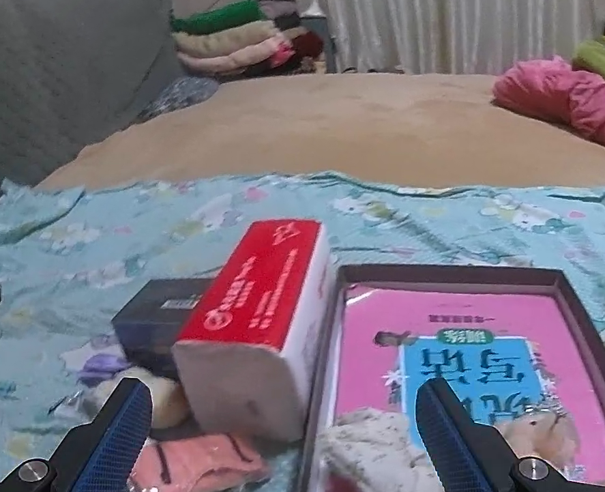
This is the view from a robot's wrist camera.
**Need to know if the spot at (61, 168) is further from the camera than the spot at (453, 335). Answer in JSON.**
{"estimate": true}

**Need to know if the spot at (240, 61) is further from the camera than the spot at (380, 52). Answer in JSON.**
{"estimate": false}

**Need to know if the spot at (402, 389) is further from the camera than the spot at (450, 46). Answer in JSON.**
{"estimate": false}

**Depth estimate for the spot at (347, 419), please. In inches, please. Answer in JSON.**
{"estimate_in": 8.6}

**Please determine how far apart the spot at (380, 52) and the spot at (240, 61) are. In inches, please. Answer in JSON.**
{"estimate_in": 47.8}

